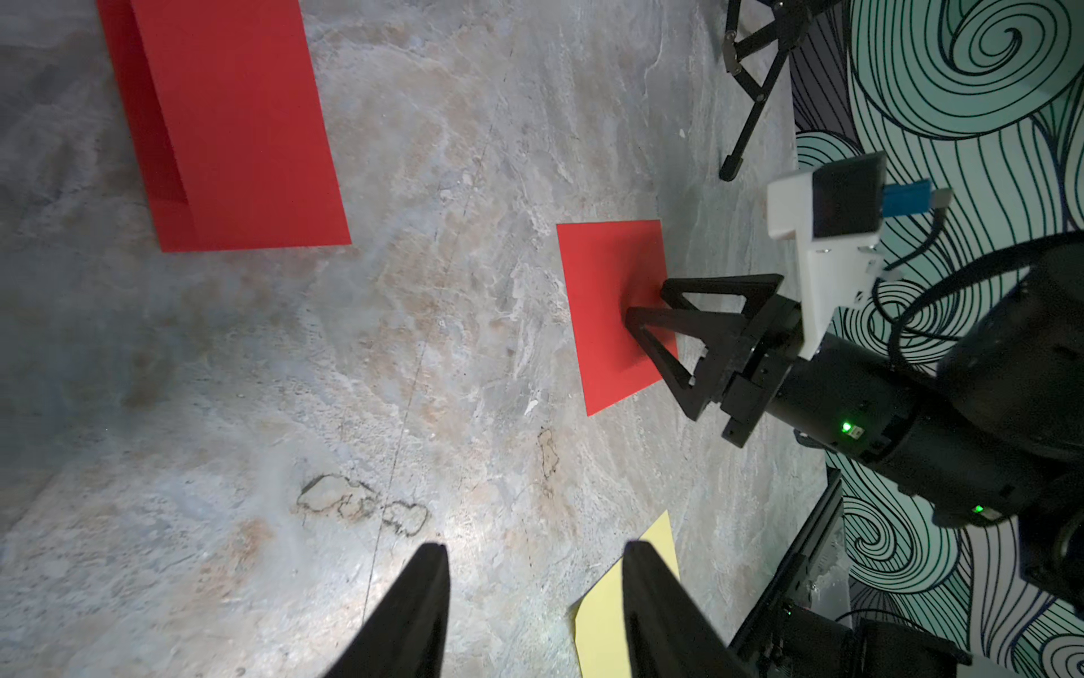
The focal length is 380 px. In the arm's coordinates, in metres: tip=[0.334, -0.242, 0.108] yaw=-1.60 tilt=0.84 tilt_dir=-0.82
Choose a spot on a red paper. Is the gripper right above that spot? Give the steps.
Red paper: pixel (611, 255)
Going straight down, the gripper lands at: (396, 479)
Offset right in the picture ≈ 0.150 m
Offset up in the picture ≈ 0.125 m
Picture right, in the arm's axes = (cos(yaw), sin(yaw)) = (cos(-1.60), sin(-1.60)) = (-0.029, -1.000)
Picture up, in the arm's axes = (-sin(yaw), cos(yaw)) = (1.000, -0.029)
Move = offset right × picture right + offset up × picture up = 0.150 × (-0.029, -1.000) + 0.125 × (1.000, -0.029) = (0.121, -0.154) m
Target = tip + move = (0.334, -0.242) + (0.121, -0.154) = (0.455, -0.396) m
Distance to move = √(0.121² + (-0.154)²) = 0.196 m
Lined up (within 0.02 m)? 0.196 ≥ 0.02, so no
